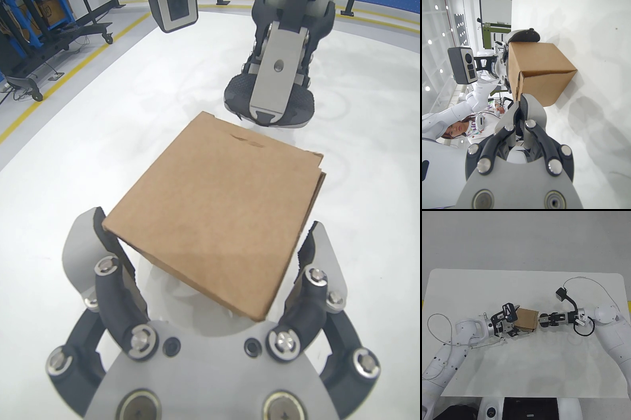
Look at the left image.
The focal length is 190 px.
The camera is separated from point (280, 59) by 101 mm.
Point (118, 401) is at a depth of 43 mm.
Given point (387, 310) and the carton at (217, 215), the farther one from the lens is point (387, 310).
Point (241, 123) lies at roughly 232 mm from the camera.
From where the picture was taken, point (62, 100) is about 1424 mm away.
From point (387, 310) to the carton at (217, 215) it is 154 mm.
